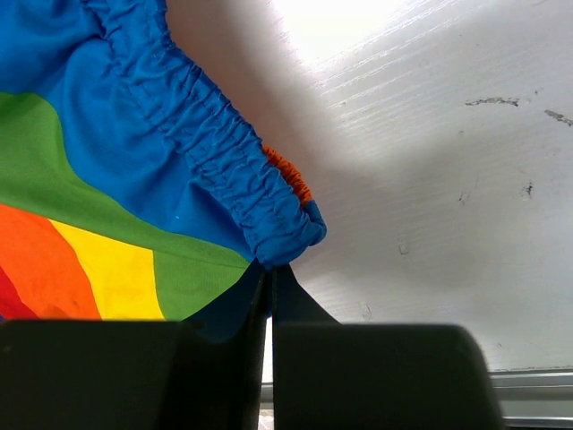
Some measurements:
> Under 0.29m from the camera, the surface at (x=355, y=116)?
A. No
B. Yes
B
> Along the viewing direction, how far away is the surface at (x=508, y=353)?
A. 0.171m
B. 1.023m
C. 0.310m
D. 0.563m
A
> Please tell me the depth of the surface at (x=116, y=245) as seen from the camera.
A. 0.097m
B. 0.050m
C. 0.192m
C
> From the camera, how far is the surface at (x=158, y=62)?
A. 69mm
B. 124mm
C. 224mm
B
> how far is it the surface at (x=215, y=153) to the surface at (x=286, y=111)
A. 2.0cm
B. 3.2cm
B
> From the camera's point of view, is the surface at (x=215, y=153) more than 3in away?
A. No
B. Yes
B
